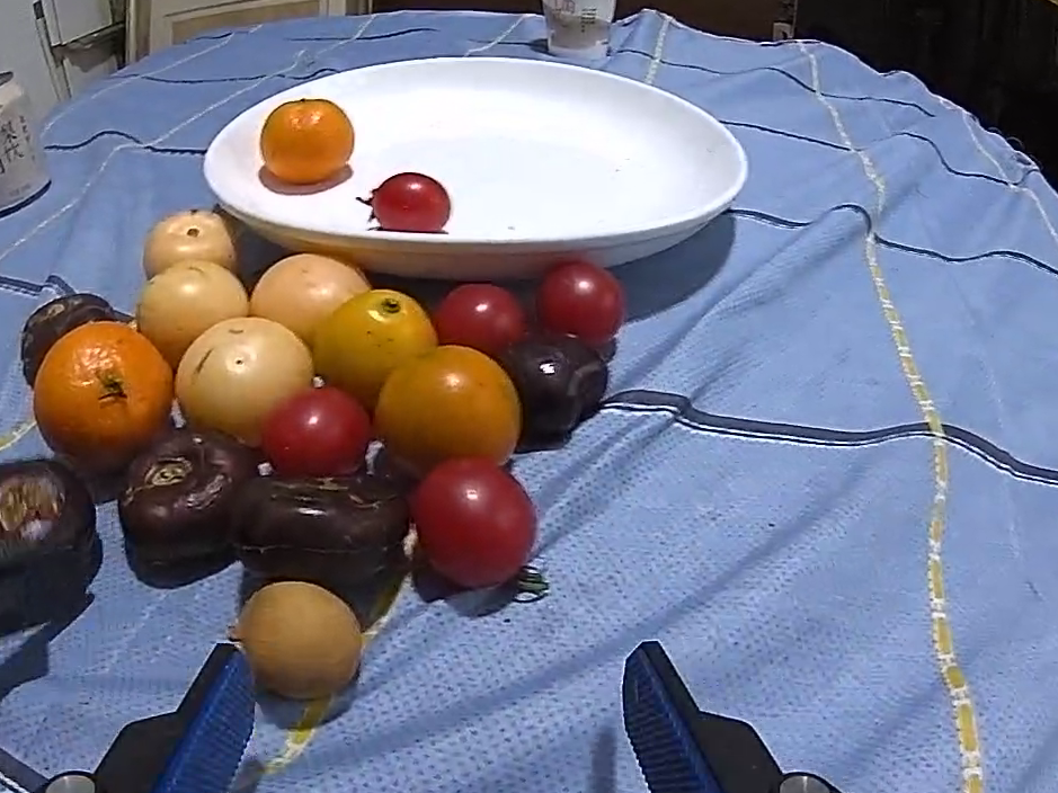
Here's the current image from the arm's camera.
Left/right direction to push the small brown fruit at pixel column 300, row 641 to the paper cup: right.
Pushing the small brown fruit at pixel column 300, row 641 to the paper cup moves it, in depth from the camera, farther
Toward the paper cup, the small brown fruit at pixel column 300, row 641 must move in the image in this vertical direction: up.
